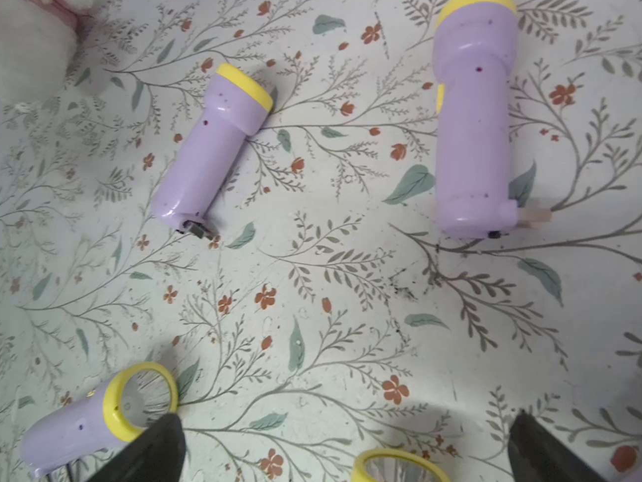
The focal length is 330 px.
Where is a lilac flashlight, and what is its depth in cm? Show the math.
Position in the image: (237, 108)
Endpoints: (177, 230), (247, 76)
Size in pixels = sqrt((247 - 177)^2 + (230 - 76)^2) = 169 px
True size ≈ 11.8 cm
Distance = focal length * true size / size in pixels = 330 * 11.8 / 169 = 23.0 cm
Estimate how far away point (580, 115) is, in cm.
18.5
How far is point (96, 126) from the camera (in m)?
0.38
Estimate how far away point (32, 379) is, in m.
0.31
